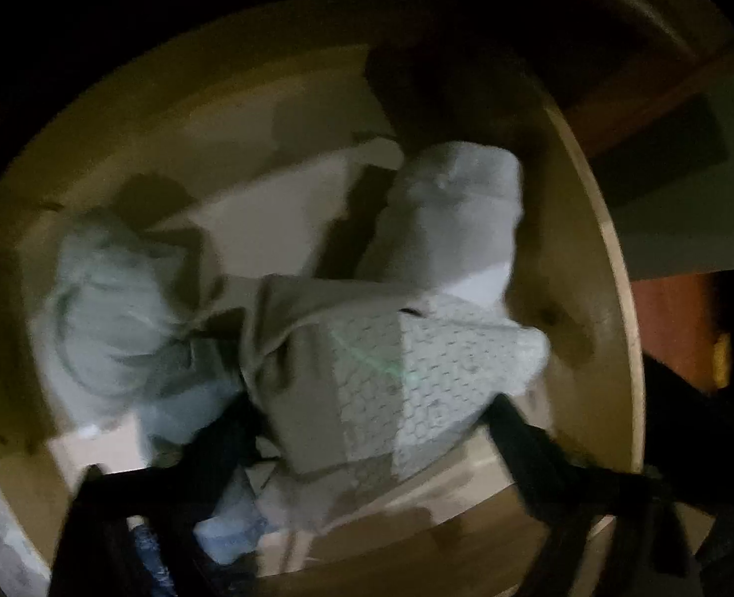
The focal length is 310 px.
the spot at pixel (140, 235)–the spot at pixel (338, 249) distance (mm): 112
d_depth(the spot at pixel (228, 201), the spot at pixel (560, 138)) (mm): 51
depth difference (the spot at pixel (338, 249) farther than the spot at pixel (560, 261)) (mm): 32
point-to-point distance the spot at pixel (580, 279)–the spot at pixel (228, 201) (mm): 167
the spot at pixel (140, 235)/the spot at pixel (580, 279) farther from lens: spot at pixel (140, 235)
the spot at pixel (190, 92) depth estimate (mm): 126
